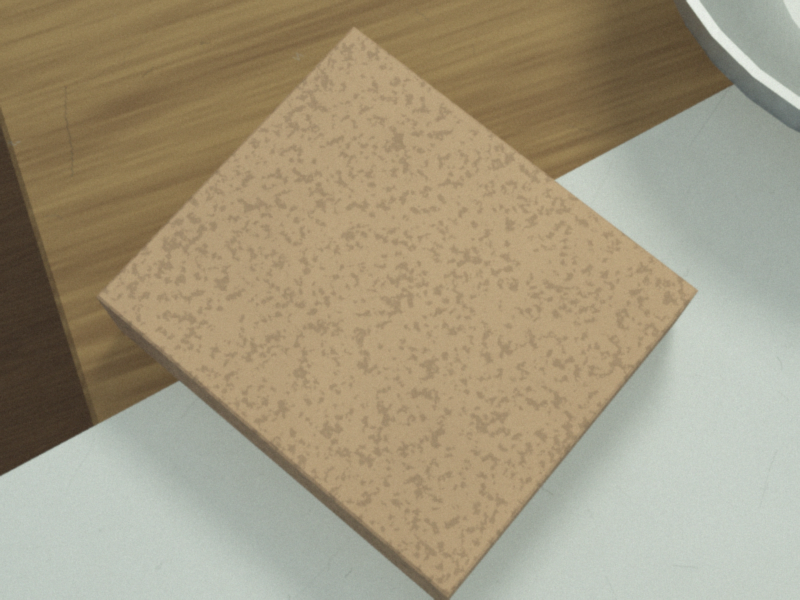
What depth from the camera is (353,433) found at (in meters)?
0.368

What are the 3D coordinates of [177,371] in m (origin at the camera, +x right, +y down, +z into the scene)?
(-0.064, 0.020, 0.387)

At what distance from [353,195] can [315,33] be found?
0.266 ft

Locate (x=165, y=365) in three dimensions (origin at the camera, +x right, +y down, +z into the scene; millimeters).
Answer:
(-69, 19, 400)

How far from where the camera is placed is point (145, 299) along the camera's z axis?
0.379 metres

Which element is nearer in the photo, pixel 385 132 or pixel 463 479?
pixel 463 479

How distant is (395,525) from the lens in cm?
36.1

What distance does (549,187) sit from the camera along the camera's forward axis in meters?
0.389

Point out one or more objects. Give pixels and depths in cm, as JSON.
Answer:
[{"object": "box", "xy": [397, 310], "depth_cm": 37.8}]

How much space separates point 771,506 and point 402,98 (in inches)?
6.39

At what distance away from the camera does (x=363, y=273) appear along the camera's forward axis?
1.252ft

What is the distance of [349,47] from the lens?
402mm

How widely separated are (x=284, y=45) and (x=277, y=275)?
9.8cm

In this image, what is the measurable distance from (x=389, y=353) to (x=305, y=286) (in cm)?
3.1

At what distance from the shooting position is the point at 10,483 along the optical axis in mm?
400

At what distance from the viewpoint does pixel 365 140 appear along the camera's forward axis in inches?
15.49

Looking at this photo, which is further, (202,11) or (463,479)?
(202,11)

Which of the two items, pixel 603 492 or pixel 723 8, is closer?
pixel 603 492
